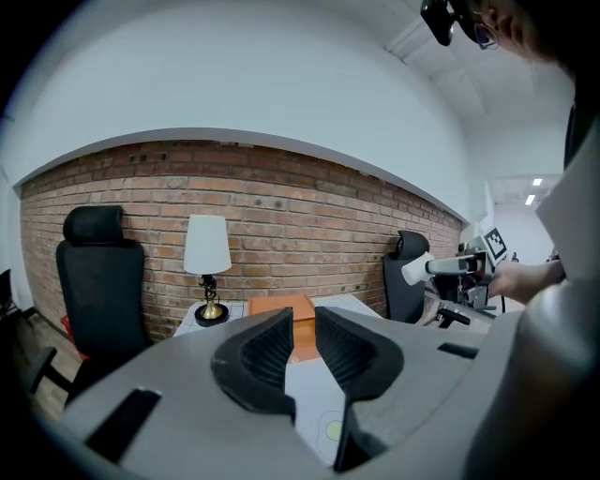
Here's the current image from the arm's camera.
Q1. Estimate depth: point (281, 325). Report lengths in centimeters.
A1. 9.7

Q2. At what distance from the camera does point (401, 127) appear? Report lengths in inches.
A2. 23.9

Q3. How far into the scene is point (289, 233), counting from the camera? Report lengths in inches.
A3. 25.0

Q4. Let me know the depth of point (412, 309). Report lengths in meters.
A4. 0.750

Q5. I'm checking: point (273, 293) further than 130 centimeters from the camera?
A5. No.

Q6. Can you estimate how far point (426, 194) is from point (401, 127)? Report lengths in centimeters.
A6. 46.8

